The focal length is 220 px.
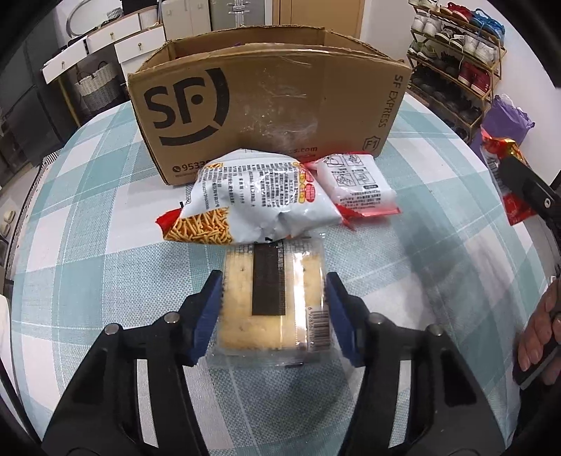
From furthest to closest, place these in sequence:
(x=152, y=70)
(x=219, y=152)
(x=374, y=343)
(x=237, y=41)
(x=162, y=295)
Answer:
(x=237, y=41)
(x=219, y=152)
(x=162, y=295)
(x=152, y=70)
(x=374, y=343)

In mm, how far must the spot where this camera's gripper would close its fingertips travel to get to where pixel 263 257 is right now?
14

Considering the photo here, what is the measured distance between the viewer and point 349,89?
0.464 feet

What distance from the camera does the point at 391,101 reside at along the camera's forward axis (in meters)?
0.154

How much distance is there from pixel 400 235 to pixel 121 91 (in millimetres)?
2154

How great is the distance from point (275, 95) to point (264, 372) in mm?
190

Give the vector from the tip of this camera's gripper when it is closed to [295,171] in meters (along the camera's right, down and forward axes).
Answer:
(0.013, -0.065, 0.002)

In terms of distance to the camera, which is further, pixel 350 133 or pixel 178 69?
pixel 350 133

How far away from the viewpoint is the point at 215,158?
176mm

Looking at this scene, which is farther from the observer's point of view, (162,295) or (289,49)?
(162,295)

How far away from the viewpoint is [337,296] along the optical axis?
0.308 feet

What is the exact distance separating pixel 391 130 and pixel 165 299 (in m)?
0.349

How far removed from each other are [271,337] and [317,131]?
0.161 meters

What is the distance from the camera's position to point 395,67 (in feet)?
0.406

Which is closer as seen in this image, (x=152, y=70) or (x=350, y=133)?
(x=152, y=70)

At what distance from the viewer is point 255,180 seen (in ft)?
0.406

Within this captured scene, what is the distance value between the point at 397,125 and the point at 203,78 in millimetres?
303

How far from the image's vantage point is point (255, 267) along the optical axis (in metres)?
0.128

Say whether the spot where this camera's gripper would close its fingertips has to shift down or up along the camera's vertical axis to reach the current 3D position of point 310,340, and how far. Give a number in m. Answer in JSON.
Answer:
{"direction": "down", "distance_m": 0.029}

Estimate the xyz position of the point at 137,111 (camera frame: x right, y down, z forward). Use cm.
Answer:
(-10.0, -7.9, 11.9)

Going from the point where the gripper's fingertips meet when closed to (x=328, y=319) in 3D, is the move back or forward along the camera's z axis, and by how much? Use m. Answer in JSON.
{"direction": "back", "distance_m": 0.022}

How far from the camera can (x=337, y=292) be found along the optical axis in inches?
3.83

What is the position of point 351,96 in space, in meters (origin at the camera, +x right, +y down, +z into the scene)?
(0.062, -0.101, 0.147)

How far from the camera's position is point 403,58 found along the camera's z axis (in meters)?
1.411

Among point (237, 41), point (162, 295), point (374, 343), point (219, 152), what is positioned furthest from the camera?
point (237, 41)

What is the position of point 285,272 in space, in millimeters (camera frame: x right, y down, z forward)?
(6, 31, 126)

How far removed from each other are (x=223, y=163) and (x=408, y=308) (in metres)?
0.175
